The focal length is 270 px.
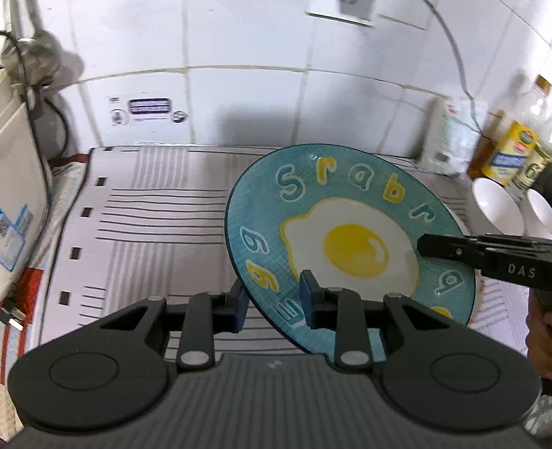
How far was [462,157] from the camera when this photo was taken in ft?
1.222

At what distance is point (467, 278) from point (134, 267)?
0.308 m

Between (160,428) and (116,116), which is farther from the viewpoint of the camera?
(116,116)

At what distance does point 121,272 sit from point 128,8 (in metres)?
0.302

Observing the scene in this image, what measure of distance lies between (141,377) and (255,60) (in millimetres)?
341

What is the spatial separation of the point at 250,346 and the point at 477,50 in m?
0.508

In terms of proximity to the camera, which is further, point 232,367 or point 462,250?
point 462,250

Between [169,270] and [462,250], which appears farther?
[169,270]

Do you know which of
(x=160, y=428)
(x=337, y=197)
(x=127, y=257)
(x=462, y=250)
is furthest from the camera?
(x=127, y=257)

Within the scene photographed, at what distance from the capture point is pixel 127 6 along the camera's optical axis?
0.203 meters

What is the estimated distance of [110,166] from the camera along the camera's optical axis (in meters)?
0.333

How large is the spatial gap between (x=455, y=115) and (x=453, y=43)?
11.7 centimetres

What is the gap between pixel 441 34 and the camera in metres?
0.261

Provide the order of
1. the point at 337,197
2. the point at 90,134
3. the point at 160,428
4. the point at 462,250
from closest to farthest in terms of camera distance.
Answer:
the point at 160,428 → the point at 462,250 → the point at 337,197 → the point at 90,134

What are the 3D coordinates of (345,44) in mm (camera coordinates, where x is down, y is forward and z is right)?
(-225, 285, 89)

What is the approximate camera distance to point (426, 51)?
287mm

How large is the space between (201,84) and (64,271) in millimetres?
284

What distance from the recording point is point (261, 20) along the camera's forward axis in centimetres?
25.3

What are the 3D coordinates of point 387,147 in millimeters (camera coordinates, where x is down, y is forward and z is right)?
(-130, 429, 190)

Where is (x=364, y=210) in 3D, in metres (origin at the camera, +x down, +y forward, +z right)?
(-0.011, 0.214, 0.071)

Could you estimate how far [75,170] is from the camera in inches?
12.90

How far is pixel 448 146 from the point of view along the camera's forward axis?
1.193 feet

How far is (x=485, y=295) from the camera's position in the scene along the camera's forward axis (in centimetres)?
28.2
